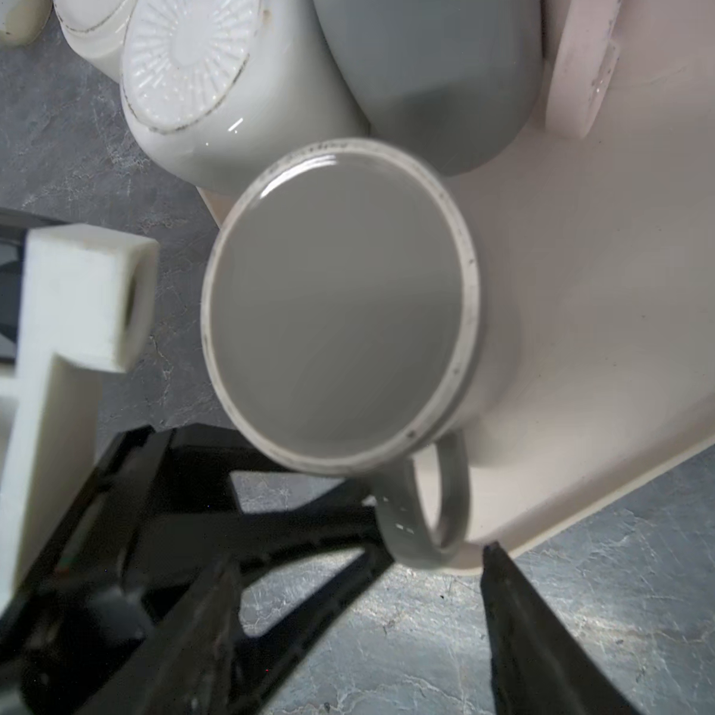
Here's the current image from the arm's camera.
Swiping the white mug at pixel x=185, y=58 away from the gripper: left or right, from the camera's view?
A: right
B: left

B

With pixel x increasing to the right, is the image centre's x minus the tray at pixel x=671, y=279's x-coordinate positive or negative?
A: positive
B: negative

B

